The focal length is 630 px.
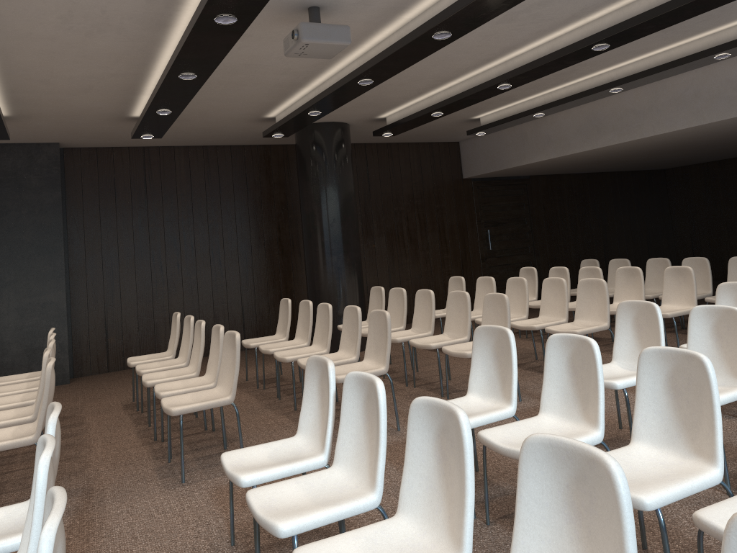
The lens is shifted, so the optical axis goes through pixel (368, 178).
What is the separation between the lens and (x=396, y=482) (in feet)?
12.6

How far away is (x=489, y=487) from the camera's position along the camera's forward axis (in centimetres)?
363

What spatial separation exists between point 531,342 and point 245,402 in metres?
3.76

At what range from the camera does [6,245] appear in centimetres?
802

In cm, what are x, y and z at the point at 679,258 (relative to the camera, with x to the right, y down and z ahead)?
(684, 174, 1389)

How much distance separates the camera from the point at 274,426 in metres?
5.29

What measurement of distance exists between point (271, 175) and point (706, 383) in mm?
8148

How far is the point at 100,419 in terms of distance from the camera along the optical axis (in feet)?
20.0

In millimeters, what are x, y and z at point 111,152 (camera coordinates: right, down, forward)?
(-3706, -385, 9086)

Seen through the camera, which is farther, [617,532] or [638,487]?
[638,487]

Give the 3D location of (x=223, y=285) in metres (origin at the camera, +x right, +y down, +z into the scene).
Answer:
(-2.19, 1.61, 9.54)

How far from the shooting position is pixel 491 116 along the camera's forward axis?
9.22 metres

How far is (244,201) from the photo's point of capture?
9844 mm

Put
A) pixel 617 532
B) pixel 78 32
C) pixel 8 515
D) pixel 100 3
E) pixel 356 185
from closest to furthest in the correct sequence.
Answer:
pixel 617 532 → pixel 8 515 → pixel 100 3 → pixel 78 32 → pixel 356 185

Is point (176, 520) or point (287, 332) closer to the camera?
point (176, 520)

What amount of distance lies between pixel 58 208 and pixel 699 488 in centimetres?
805

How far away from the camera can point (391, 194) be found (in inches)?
433

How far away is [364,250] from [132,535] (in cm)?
734

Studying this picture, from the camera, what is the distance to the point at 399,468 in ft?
13.3

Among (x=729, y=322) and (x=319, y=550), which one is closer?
(x=319, y=550)

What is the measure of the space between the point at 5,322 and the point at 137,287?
169cm

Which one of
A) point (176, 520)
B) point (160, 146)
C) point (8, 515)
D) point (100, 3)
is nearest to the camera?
point (8, 515)

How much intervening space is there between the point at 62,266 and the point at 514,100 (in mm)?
6354
